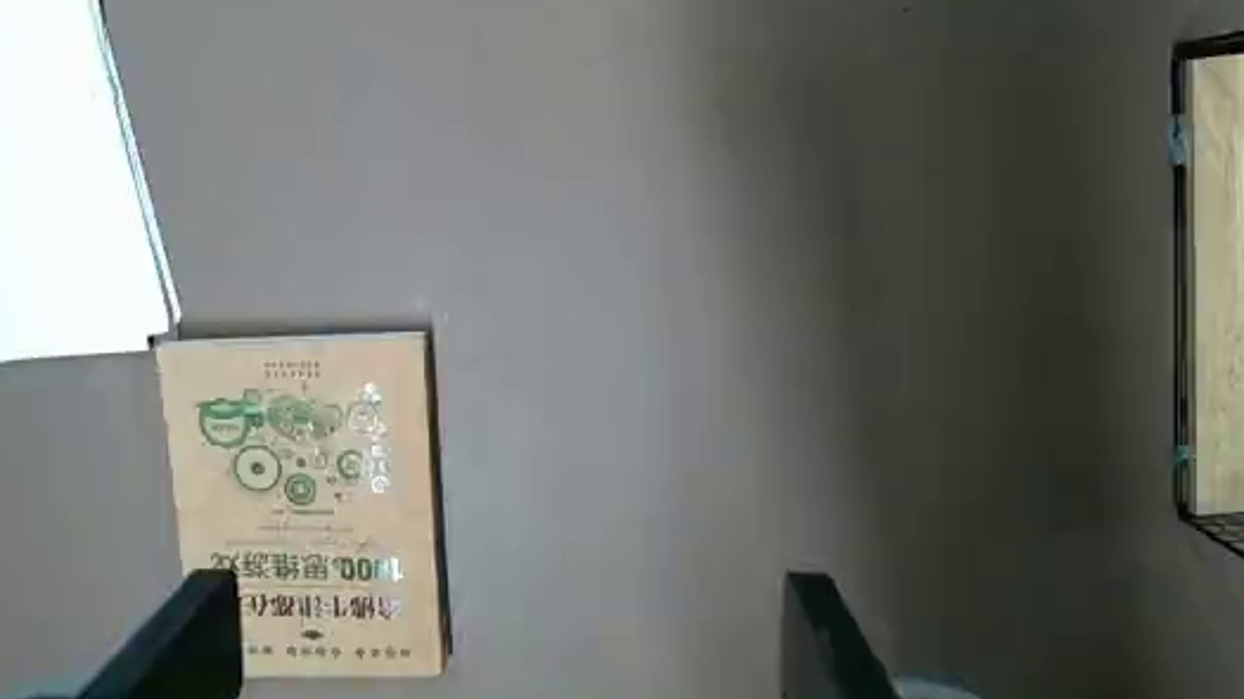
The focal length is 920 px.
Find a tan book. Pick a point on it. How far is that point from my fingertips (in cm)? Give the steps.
Where the fingertips would meet: pixel (517, 586), depth ~ 15.6 cm
Tan book: pixel (302, 441), depth ~ 59.0 cm
Ahead = object depth - fingertip depth = 59.0 - 15.6 = 43.4 cm
Right of the fingertips ~ -16.1 cm
Down from the fingertips ~ 4.8 cm
Straight-line distance = sqrt(ahead**2 + right**2 + down**2) = sqrt(43.4**2 + (-16.1)**2 + 4.8**2) = 46.5 cm
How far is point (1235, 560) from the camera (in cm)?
59.2
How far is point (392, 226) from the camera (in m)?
0.581
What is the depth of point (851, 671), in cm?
10.9
